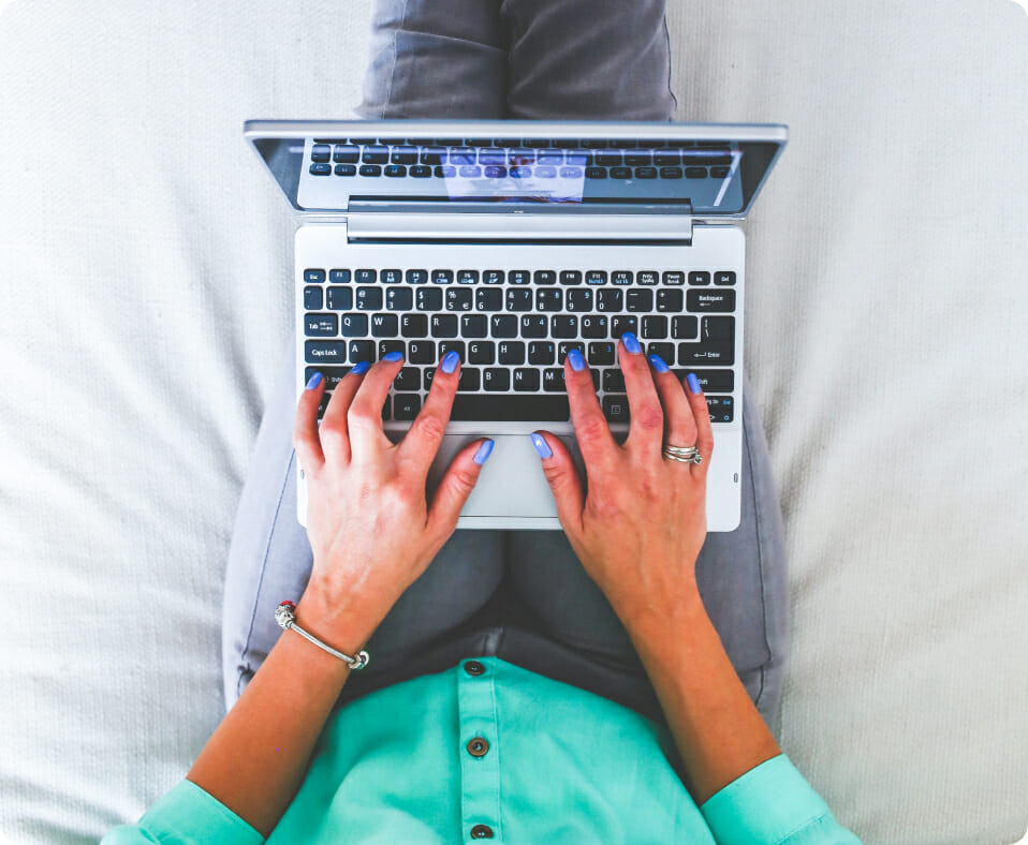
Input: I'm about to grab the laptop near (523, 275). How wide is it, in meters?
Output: 0.261
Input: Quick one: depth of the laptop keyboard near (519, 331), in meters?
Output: 0.539
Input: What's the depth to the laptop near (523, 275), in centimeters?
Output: 53.7
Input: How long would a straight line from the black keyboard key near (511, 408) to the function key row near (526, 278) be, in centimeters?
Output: 7.6
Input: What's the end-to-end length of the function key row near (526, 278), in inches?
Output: 9.7
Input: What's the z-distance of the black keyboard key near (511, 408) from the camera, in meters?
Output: 0.540
